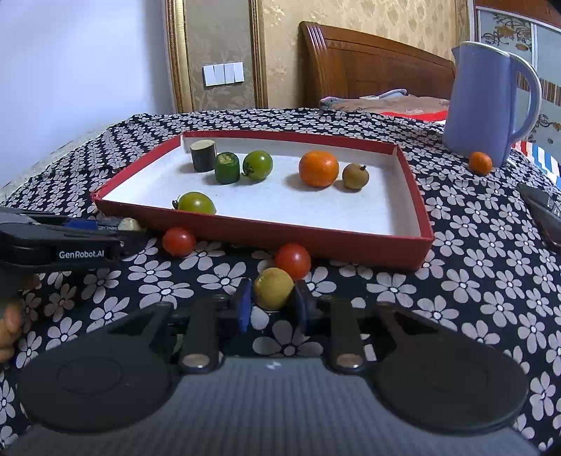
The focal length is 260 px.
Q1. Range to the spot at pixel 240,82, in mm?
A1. 1008

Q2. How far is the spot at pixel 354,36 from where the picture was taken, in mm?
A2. 1127

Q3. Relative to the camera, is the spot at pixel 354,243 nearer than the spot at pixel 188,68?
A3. Yes.

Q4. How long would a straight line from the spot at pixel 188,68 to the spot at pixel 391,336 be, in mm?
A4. 1083

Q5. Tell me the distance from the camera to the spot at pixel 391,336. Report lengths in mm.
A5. 63

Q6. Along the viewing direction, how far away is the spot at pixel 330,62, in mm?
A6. 1092

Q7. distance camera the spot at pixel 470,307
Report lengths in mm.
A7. 139

